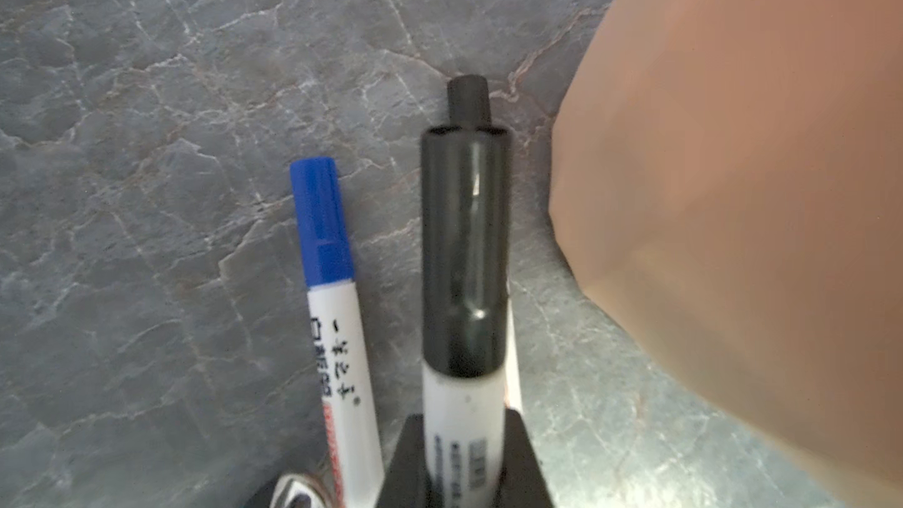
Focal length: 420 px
Does the left side of the frame lie nearer to the blue cap at (314, 172) than the right side does?
Yes
Which direction, as seen by the camera, would carry the black cap at (467, 92) toward the blue cap at (314, 172) rather than away from it: left or right?
Left
